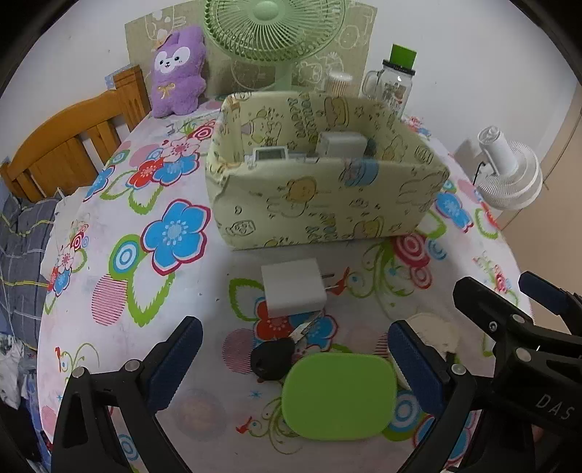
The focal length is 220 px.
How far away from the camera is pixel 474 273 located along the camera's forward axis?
213 millimetres

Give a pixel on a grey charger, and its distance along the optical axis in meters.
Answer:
(342, 145), 0.234 meters

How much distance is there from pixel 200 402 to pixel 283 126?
0.974ft

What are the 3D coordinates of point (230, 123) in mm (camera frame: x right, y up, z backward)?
(-64, 133, -192)

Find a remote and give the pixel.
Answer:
[273,155]

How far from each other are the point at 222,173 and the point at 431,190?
168mm

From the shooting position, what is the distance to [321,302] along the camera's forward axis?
166mm

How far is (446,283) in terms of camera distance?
0.20m

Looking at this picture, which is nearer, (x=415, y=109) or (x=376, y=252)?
(x=376, y=252)

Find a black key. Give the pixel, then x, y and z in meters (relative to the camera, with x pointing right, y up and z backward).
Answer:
(273,358), at (-0.016, -0.080, -0.159)

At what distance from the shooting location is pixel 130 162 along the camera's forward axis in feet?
0.93

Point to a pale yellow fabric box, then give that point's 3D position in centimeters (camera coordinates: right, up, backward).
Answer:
(327, 203), at (2.5, 3.8, -16.1)

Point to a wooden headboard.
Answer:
[73,145]

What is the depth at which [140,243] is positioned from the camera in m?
0.21

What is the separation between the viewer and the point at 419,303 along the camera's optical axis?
19.2cm

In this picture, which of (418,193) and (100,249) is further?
(100,249)

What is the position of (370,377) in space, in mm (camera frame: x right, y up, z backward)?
(61, -97, -150)

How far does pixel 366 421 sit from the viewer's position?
0.425 ft

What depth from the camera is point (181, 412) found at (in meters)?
0.13

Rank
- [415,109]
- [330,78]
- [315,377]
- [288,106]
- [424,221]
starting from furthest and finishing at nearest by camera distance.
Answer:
[415,109], [330,78], [424,221], [288,106], [315,377]

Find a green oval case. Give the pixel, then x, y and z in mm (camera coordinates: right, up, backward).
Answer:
[340,396], at (35, -107, -141)

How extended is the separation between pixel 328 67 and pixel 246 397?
2.083ft

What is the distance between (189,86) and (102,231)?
34.0cm
